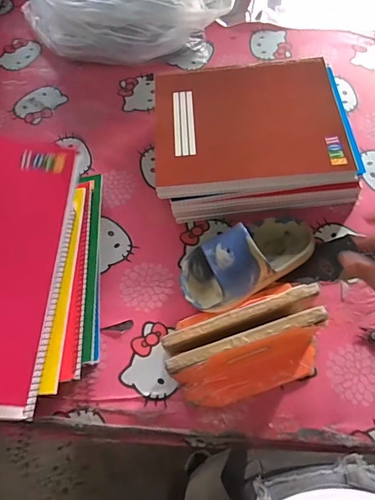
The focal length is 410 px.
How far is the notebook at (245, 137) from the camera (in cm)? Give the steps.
Opposite edges: (154, 146), (346, 127)
True size across the view ≈ 26.0 cm
Size in pixels = √((346 − 154)² + (146 − 127)²) = 193 px
Depth = focal length × true size / size in pixels = 410 × 26.0 / 193 = 55.2 cm
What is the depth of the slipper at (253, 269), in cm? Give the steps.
Opposite edges: (184, 298), (305, 224)
True size across the view ≈ 17.2 cm
Size in pixels = √((305 − 184)² + (298 − 224)²) = 142 px
Depth = focal length × true size / size in pixels = 410 × 17.2 / 142 = 49.7 cm
